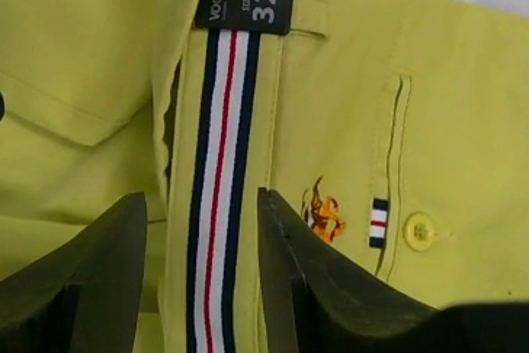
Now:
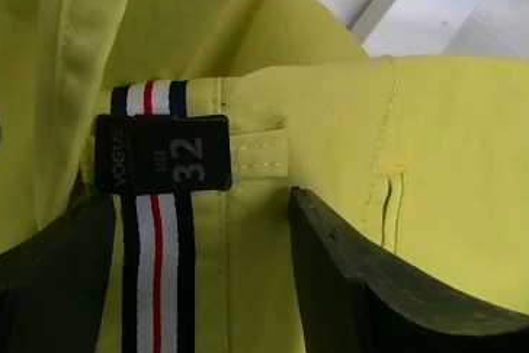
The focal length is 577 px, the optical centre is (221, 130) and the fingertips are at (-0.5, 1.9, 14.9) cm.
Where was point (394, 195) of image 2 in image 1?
[404, 90]
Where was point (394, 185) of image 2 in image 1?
[404, 83]
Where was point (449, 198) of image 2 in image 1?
[444, 104]
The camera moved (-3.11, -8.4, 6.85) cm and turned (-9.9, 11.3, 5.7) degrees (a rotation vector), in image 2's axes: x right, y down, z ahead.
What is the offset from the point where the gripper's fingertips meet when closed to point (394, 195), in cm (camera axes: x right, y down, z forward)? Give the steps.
Same point in image 1: (404, 90)
Lens distortion: small
With the camera's turn undone = (404, 90) rotated by (9.9, -11.3, -5.7) degrees = (278, -21)
Disparity in y = -21 − 195 = -216 px
Pixels from centre = -21 − 130 = -151 px
Depth = (focal length × move down − pixels from centre × move ahead) / disparity = (577 × (-8.4) − (-151) × 6.85) / (-216) = (-4846.8 − (-1034.35)) / (-216) = -3812.45 / (-216) = 17.7 cm
Right of the camera = (x − centre x) × depth / focal length = (394 − 221) × 17.7 / 577 = 5.3 cm
Down from the camera = (y − centre y) × depth / focal length = (195 − 130) × 17.7 / 577 = 2.0 cm
Offset = (right, down, depth) − fingertips = (5.3, 2.0, 17.7) − (-0.5, 1.9, 14.9) = (5.8, 0.1, 2.8) cm
Between the fingers? no
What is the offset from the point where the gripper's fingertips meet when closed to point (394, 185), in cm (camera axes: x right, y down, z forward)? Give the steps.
Same point in image 1: (404, 83)
Lens distortion: small
With the camera's turn undone = (404, 83) rotated by (9.9, -11.3, -5.7) degrees = (278, -28)
Disparity in y = -28 − 185 = -213 px
Pixels from centre = -28 − 130 = -158 px
Depth = (focal length × move down − pixels from centre × move ahead) / disparity = (577 × (-8.4) − (-158) × 6.85) / (-213) = (-4846.8 − (-1082.3)) / (-213) = -3764.5 / (-213) = 17.7 cm
Right of the camera = (x − centre x) × depth / focal length = (394 − 221) × 17.7 / 577 = 5.3 cm
Down from the camera = (y − centre y) × depth / focal length = (185 − 130) × 17.7 / 577 = 1.7 cm
Offset = (right, down, depth) − fingertips = (5.3, 1.7, 17.7) − (-0.5, 1.9, 14.9) = (5.8, -0.2, 2.8) cm
Between the fingers? no
